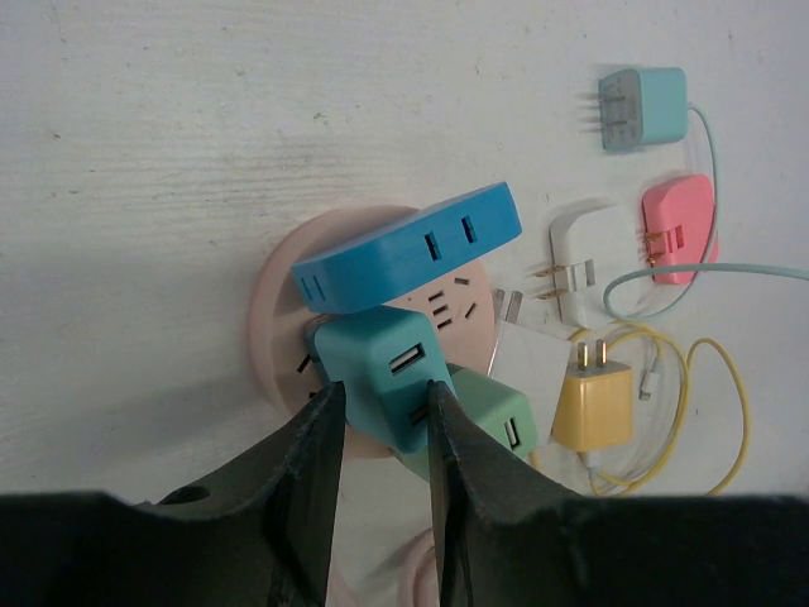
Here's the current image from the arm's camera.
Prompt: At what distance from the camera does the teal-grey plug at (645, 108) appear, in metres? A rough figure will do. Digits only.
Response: 0.26

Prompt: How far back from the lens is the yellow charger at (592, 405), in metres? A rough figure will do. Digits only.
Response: 0.26

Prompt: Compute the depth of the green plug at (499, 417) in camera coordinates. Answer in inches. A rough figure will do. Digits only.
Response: 6

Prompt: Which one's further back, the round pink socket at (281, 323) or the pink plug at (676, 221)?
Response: pink plug

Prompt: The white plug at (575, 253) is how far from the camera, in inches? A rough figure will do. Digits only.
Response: 10

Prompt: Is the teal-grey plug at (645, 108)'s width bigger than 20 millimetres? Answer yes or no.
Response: Yes

